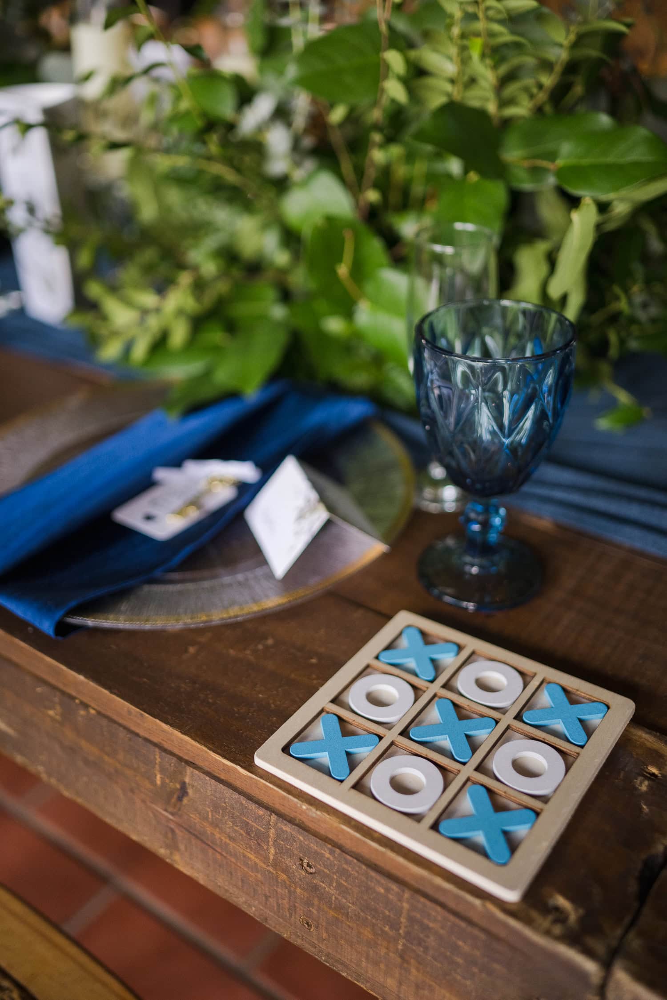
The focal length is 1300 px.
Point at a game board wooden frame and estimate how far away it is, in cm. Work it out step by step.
Position in the image: (465, 773)
Edges: (279, 728), (591, 779)
Size in pixels = √((591 − 279)² + (779 − 728)²) = 316 px
True size ≈ 13.5 cm
Depth = focal length × true size / size in pixels = 1300 × 13.5 / 316 = 55.5 cm
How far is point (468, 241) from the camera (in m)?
0.770
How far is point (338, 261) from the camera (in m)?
0.842
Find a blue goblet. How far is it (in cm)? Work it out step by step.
Position in the image: (489, 434)
Edges: (477, 608), (498, 302)
Size in pixels = √((498 − 477)² + (608 − 302)²) = 307 px
True size ≈ 15.2 cm
Depth = focal length × true size / size in pixels = 1300 × 15.2 / 307 = 64.4 cm
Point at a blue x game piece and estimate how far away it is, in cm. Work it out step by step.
Position in the image: (488, 824)
Edges: (443, 819), (529, 827)
Size in pixels = √((529 − 443)² + (827 − 819)²) = 86 px
True size ≈ 3.5 cm
Depth = focal length × true size / size in pixels = 1300 × 3.5 / 86 = 52.9 cm
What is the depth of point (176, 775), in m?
0.605
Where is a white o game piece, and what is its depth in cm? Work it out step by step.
Position in the image: (522, 779)
Edges: (493, 757), (564, 776)
Size in pixels = √((564 − 493)² + (776 − 757)²) = 73 px
True size ≈ 3.2 cm
Depth = focal length × true size / size in pixels = 1300 × 3.2 / 73 = 57.0 cm
